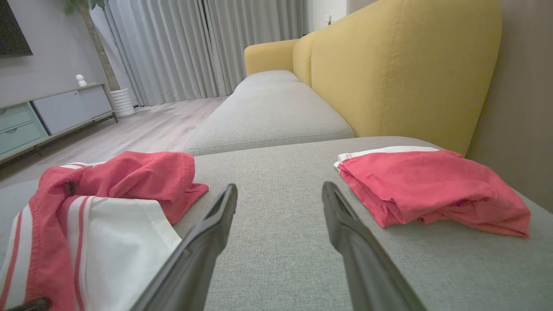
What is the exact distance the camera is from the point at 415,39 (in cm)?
47.2

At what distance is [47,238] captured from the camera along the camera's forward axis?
0.167 m

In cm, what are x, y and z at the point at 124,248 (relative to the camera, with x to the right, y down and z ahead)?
(-14.5, 7.2, 20.0)

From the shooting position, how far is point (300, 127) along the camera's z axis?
2.103 feet

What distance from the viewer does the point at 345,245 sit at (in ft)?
0.257

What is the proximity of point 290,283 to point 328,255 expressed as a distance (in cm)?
4.6

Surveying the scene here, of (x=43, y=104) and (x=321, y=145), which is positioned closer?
(x=321, y=145)

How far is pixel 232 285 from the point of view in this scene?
7.52 inches

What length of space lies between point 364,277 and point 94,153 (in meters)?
2.289

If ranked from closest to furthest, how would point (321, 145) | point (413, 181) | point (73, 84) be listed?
point (413, 181) → point (321, 145) → point (73, 84)

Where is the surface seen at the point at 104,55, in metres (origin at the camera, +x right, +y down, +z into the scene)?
(-2.244, -1.522, 2.677)

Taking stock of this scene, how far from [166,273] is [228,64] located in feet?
12.483

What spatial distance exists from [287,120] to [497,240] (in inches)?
22.23

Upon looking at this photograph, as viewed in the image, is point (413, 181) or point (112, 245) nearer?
point (112, 245)

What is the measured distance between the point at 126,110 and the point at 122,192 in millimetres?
3446

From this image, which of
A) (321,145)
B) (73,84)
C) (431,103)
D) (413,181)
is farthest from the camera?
(73,84)

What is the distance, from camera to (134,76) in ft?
11.200

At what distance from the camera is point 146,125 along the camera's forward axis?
2.407m

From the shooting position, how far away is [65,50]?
7.680 feet

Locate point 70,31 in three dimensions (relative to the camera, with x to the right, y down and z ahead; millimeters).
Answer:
(-2484, -1701, 2410)

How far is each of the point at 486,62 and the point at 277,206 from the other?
0.636 metres

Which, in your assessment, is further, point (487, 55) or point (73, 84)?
point (73, 84)

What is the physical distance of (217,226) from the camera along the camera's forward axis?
82mm
